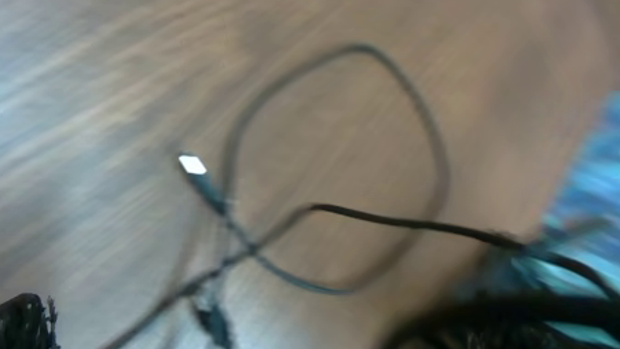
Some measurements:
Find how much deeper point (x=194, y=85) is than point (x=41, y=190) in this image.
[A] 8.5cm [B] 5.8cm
B
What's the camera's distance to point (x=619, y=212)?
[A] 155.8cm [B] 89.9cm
B
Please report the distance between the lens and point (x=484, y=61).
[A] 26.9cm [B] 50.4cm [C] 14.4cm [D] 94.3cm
B
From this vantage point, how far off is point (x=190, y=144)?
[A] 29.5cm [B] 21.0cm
A
